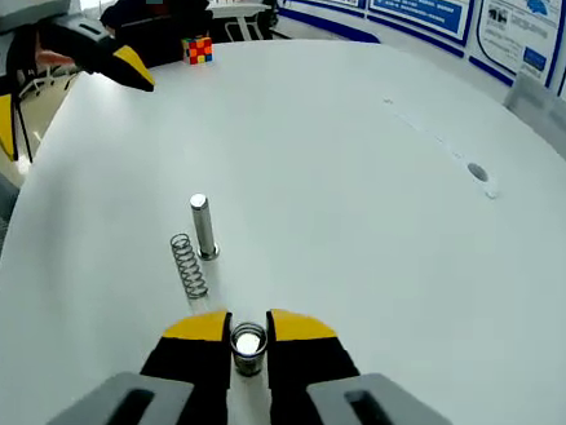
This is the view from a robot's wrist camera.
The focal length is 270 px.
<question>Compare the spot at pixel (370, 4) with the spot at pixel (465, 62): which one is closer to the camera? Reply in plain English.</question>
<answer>Of the spot at pixel (370, 4) and the spot at pixel (465, 62), nearest the camera position is the spot at pixel (465, 62).</answer>
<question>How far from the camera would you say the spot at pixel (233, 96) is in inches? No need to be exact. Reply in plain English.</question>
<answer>The z-distance from the camera to the spot at pixel (233, 96) is 16 inches.</answer>
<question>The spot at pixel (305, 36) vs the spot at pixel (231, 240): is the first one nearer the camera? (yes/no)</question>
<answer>no</answer>
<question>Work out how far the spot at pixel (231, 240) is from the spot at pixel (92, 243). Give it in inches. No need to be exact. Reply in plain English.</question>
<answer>The distance separating the spot at pixel (231, 240) and the spot at pixel (92, 243) is roughly 5 inches.</answer>
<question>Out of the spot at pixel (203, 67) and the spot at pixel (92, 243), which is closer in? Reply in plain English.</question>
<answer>In the comparison between the spot at pixel (203, 67) and the spot at pixel (92, 243), the closer to the camera is the spot at pixel (92, 243).</answer>
